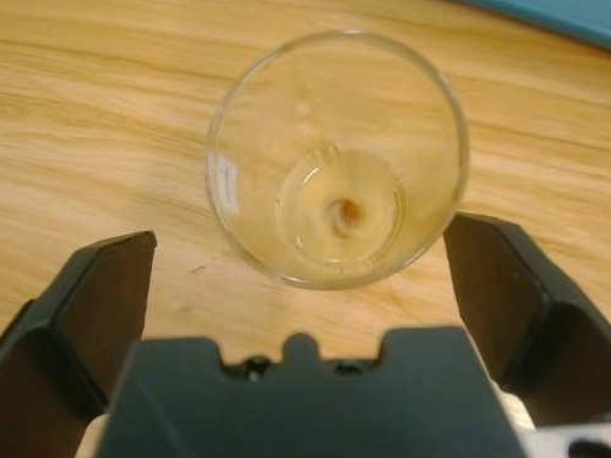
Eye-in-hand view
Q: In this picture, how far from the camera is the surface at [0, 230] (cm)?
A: 21.2 cm
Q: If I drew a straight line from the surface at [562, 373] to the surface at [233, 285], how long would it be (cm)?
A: 14.5 cm
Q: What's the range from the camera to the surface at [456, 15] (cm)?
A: 18.9 cm
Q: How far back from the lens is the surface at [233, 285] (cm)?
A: 18.6 cm
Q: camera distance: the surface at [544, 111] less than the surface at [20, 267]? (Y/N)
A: Y
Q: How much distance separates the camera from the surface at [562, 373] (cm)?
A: 7.1 cm
